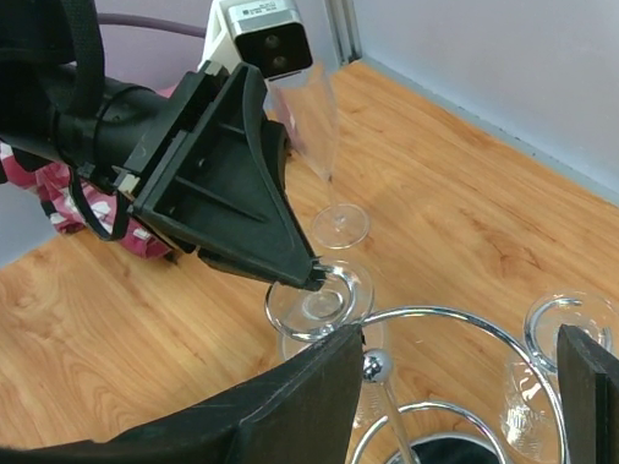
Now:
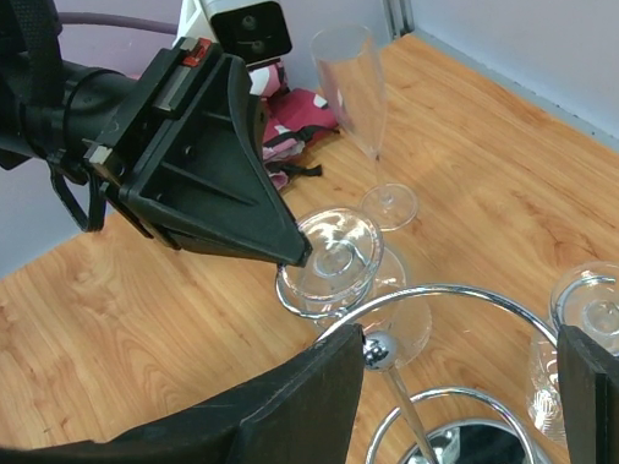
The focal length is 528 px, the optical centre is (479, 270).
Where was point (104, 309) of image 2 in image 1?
[49, 333]
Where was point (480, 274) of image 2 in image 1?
[430, 288]
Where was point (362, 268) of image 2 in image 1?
moved
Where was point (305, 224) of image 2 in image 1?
moved
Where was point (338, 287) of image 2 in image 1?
moved
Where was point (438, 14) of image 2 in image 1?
[385, 42]
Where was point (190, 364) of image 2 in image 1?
[143, 384]
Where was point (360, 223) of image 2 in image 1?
moved
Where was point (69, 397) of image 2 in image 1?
[12, 424]
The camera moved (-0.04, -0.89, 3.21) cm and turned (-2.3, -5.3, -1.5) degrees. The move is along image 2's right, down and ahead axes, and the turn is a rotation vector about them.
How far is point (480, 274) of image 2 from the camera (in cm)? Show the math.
Match in image 1: (430, 288)
Lens distortion: small
With the camera's turn undone = (430, 288) rotated by (2.3, 5.3, 1.5) degrees = (479, 266)
Shift in y = 266 - 274 = -8 px, too small to triangulate
Depth by eye: about 54.9 cm
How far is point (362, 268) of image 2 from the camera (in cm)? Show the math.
Match in image 1: it moved, so can't triangulate
Depth by eye: about 26.8 cm
